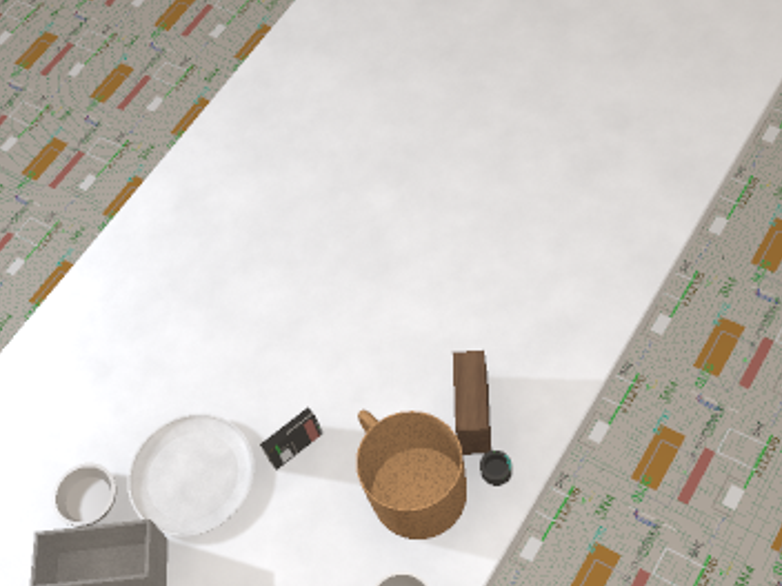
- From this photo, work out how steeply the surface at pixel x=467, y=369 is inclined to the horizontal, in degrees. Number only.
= 0
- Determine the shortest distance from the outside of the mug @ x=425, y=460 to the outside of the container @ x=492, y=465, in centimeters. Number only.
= 1.6
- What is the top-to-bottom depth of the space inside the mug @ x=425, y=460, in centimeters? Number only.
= 7.7
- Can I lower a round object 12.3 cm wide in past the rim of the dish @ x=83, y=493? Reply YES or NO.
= NO.
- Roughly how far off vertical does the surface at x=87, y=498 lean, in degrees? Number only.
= 90
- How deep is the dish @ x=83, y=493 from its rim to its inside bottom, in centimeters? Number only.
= 1.4
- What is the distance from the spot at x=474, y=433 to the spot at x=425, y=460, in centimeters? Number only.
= 6.6
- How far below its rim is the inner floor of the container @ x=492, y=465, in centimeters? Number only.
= 1.4
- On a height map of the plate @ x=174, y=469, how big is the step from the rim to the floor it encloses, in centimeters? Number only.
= 0.8
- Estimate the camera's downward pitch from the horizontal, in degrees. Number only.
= 58
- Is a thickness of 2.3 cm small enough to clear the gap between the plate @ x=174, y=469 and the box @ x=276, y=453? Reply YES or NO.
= NO.
